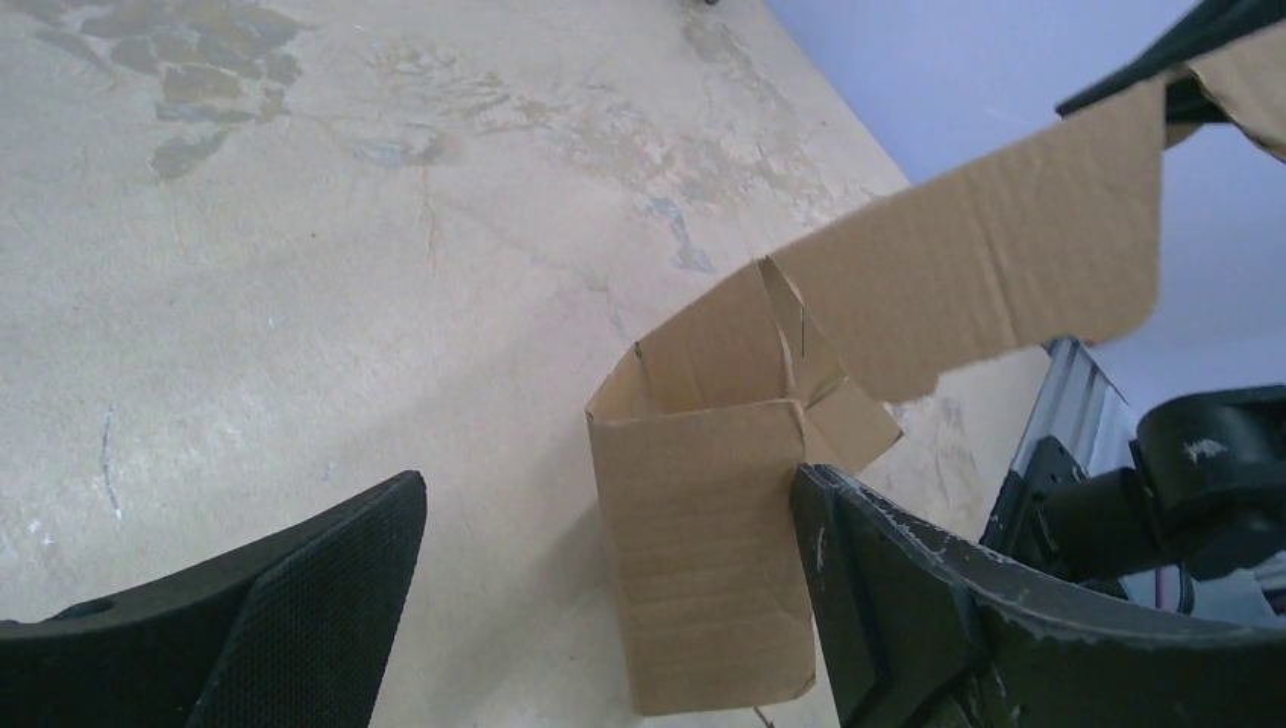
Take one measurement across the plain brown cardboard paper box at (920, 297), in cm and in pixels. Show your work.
Actual size ≈ 15.4 cm
Opposite edges: (620, 627), (1101, 101)
Size in pixels = √((1101 - 620)² + (627 - 101)²) = 713 px
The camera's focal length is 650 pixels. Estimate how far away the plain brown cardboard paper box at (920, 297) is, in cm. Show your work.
Depth = focal length × actual size / size in pixels = 650 × 15.4 / 713 = 14.0 cm
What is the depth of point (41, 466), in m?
0.179
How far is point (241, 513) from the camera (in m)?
0.199
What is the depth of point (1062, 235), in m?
0.127
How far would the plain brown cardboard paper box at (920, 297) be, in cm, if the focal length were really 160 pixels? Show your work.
Depth = focal length × actual size / size in pixels = 160 × 15.4 / 713 = 3.5 cm
